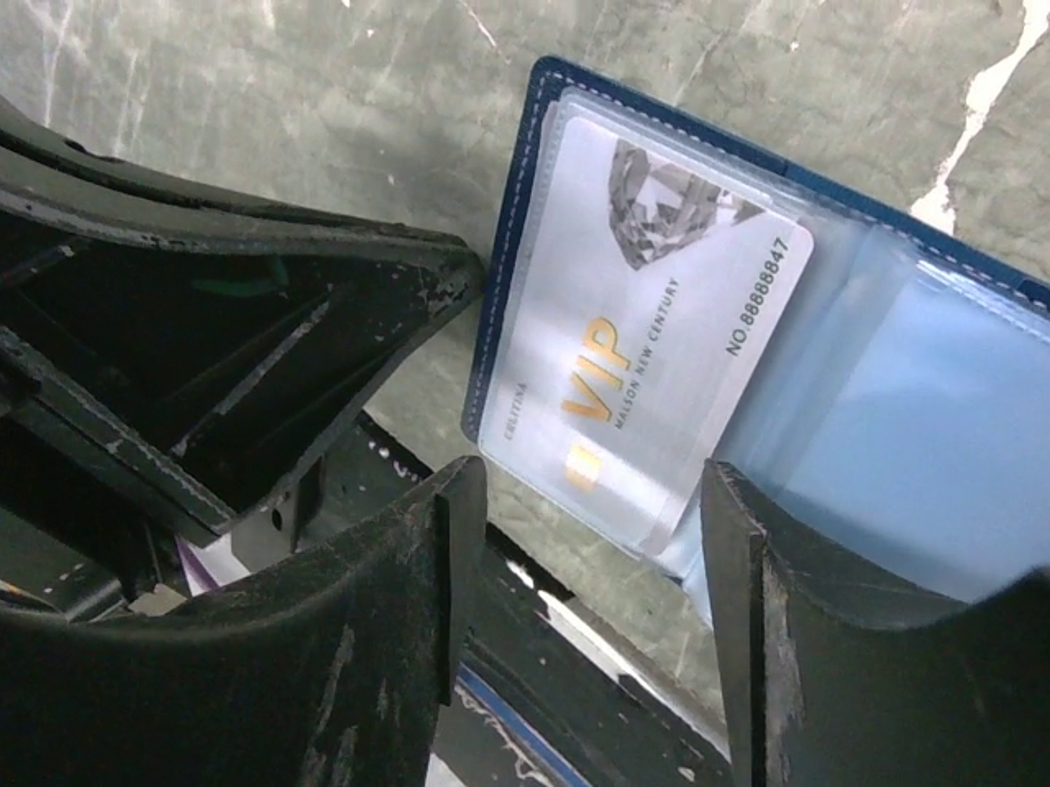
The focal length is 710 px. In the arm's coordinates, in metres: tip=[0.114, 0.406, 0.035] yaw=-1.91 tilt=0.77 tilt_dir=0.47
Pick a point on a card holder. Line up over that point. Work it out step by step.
Card holder: at (991, 435)
Spot straight below the gripper: (634, 452)
Offset right in the image ≈ 0.071 m
Offset up in the image ≈ 0.022 m
Image right, in the arm's axes = (cos(yaw), sin(yaw)) = (cos(-1.91), sin(-1.91)) = (-0.333, -0.943)
Image up, in the arm's axes = (-sin(yaw), cos(yaw)) = (0.943, -0.333)
Move = offset right × image right + offset up × image up = 0.071 × (-0.333, -0.943) + 0.022 × (0.943, -0.333) = (-0.003, -0.074) m
Target = tip + move = (0.114, 0.406) + (-0.003, -0.074) = (0.111, 0.332) m
Distance to move = √((-0.003)² + (-0.074)²) = 0.074 m
Already lined up (within 0.02 m)? 0.074 ≥ 0.02, so no
